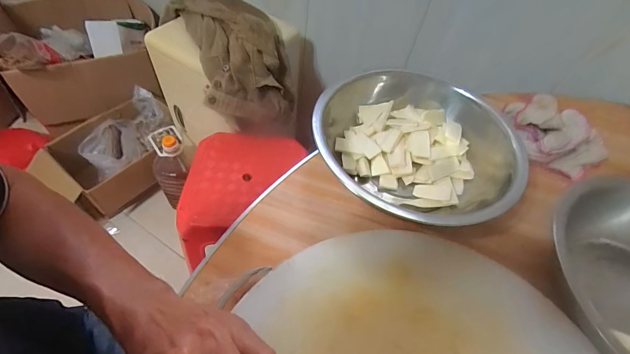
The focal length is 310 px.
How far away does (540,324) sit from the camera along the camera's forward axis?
0.33m

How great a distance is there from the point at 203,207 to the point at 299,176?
345 mm

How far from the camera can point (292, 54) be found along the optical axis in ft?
3.07

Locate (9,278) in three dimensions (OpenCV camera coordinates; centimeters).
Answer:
(-35.8, 11.9, 36.9)

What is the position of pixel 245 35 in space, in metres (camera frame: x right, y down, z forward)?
(-0.176, -0.357, 0.794)

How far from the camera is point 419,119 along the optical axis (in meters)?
0.49

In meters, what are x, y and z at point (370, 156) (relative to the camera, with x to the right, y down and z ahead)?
(0.082, -0.031, 0.465)

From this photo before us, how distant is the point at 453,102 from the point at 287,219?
296 millimetres

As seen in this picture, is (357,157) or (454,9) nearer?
(357,157)

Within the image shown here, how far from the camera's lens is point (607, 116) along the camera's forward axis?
580 millimetres

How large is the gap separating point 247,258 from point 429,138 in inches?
12.67

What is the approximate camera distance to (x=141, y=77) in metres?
1.18

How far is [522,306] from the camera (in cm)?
34.3

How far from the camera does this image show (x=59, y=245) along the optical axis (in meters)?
0.31

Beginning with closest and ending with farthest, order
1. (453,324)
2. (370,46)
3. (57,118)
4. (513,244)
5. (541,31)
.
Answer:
(453,324) < (513,244) < (541,31) < (370,46) < (57,118)

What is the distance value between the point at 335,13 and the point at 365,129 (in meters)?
0.63

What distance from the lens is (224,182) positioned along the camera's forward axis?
739 mm

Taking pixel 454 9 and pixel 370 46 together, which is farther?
pixel 370 46

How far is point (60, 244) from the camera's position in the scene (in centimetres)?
30.8

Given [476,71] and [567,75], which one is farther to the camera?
[476,71]

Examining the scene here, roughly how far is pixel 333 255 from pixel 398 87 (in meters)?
0.29

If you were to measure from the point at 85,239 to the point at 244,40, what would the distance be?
2.050 ft

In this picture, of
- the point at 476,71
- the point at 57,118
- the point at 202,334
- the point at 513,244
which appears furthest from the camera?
the point at 57,118
